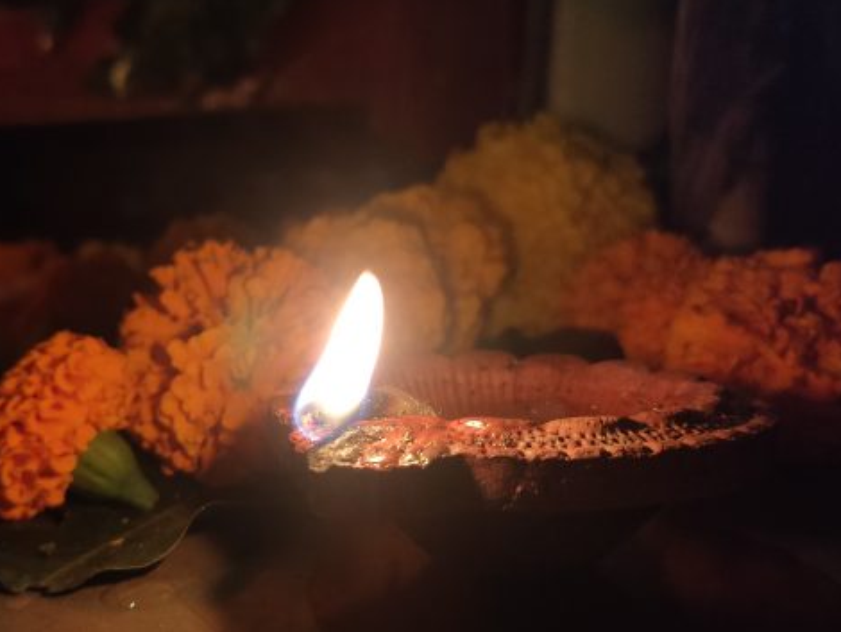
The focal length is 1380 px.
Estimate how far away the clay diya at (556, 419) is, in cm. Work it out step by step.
Endpoints: (324, 341), (747, 478)
Actual span ≈ 7.8 cm
Apparent span = √((747 − 324)² + (478 − 341)²) = 445 px
Depth = focal length × actual span / apparent span = 1380 × 7.8 / 445 = 24.2 cm
